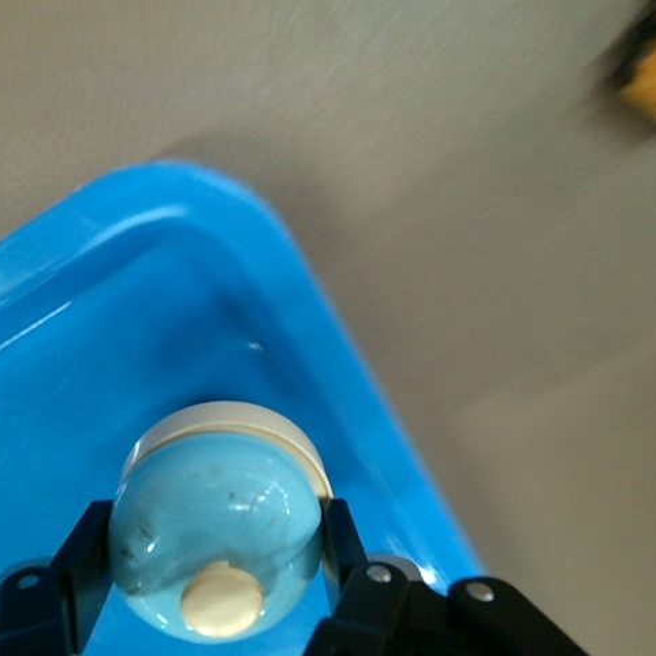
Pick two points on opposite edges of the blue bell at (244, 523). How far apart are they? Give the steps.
True size: about 5.3 cm
Edge pixels: (110, 516), (320, 527)
Size in the image = sqrt((320 - 110)^2 + (527 - 516)^2) = 210 px
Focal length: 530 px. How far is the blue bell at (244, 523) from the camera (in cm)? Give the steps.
Depth = focal length * true size / size in the image = 530 * 5.3 / 210 = 13.4 cm
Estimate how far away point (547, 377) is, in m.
0.191
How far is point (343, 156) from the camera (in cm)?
16.2
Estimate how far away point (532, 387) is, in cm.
19.2
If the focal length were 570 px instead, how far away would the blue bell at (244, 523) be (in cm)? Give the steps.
Depth = focal length * true size / size in the image = 570 * 5.3 / 210 = 14.4 cm
